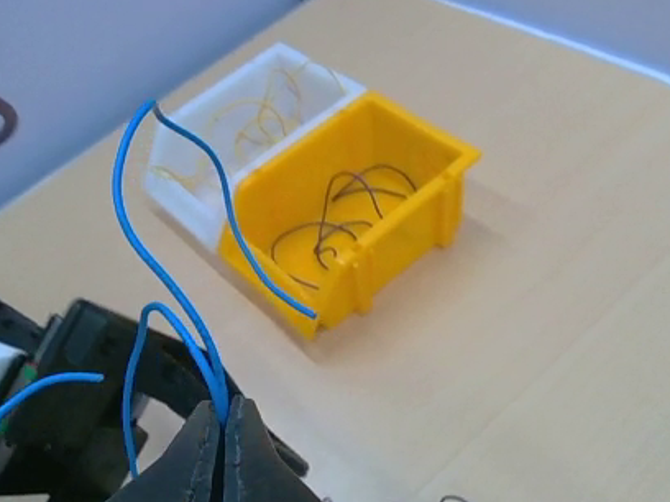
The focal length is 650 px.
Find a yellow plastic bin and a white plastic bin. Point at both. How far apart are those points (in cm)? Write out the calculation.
Yellow plastic bin: at (337, 212), depth ≈ 55.0 cm
White plastic bin: at (268, 104), depth ≈ 59.5 cm
Offset across the image ≈ 12.2 cm
Depth offset = 59.5 - 55.0 = 4.5 cm
Distance = √(offset across the image² + depth offset²) = √(12.2² + 4.5²) = 13.0 cm
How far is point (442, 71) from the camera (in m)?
0.643
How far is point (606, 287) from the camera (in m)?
0.467
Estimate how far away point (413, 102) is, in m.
0.627
